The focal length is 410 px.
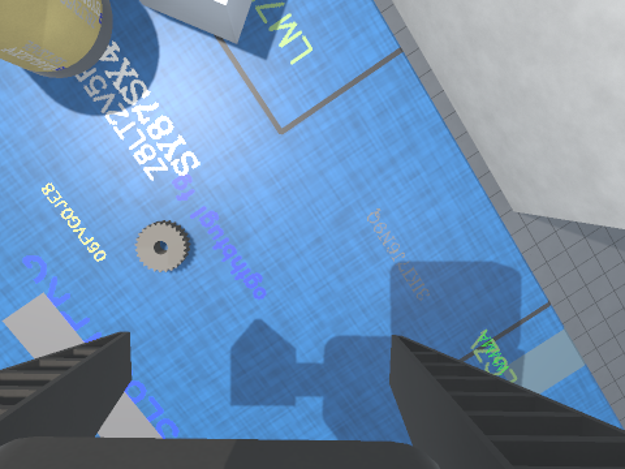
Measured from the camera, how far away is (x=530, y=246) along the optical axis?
3.362 feet

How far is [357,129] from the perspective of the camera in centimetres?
25.5

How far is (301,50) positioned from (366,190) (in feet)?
0.308

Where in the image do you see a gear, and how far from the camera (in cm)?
(156, 252), 24.2 cm

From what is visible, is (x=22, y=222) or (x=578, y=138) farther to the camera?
(x=578, y=138)

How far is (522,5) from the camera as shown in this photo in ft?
1.959

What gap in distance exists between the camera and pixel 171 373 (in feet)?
0.874

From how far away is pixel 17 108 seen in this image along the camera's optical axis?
23.4 centimetres

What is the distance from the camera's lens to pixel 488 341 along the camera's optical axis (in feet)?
0.933

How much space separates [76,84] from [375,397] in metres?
0.277

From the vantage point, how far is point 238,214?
0.838 feet

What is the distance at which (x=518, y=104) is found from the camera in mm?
741

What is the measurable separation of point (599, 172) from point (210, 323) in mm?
678

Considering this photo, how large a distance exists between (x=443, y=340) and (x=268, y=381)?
4.78 inches

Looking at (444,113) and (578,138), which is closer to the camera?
(578,138)

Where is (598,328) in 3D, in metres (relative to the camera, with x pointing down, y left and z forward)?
(0.241, -0.728, 1.075)

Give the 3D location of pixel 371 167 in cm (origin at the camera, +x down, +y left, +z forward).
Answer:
(-4.2, -3.7, 25.9)

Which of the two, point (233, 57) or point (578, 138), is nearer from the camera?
point (233, 57)
